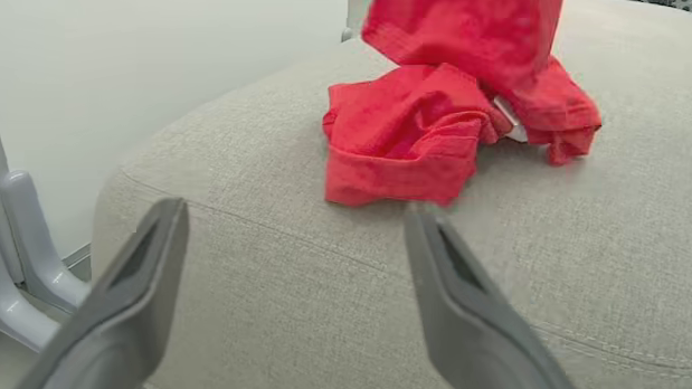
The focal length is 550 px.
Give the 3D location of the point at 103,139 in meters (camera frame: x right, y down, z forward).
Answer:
(-0.360, -0.083, 0.776)

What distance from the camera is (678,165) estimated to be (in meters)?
0.470

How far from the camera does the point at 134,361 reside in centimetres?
7.8

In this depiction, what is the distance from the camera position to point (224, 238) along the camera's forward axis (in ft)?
1.374

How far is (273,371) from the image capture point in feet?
1.354

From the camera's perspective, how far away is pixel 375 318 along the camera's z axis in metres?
0.366

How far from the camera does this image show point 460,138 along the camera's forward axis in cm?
37.1

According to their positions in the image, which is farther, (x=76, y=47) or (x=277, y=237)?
(x=76, y=47)

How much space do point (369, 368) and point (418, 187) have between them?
0.125 metres

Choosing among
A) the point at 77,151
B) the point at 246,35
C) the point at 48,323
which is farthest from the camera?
the point at 246,35

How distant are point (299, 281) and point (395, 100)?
145mm

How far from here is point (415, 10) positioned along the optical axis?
1.318 feet

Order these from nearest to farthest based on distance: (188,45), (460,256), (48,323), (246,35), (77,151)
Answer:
(460,256)
(48,323)
(77,151)
(188,45)
(246,35)

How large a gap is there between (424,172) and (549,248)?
0.094 meters

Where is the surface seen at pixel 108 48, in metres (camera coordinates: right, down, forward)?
(-0.337, -0.210, 0.743)

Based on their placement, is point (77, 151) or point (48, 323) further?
point (77, 151)

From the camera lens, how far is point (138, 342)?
0.254 feet

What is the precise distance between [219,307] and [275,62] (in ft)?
2.691

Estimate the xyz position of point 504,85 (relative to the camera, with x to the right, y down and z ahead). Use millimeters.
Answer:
(111, -77, 398)

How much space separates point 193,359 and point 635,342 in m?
0.327

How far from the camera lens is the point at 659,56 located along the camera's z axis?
722 millimetres

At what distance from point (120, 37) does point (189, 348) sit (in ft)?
1.667

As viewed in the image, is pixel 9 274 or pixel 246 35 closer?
pixel 9 274
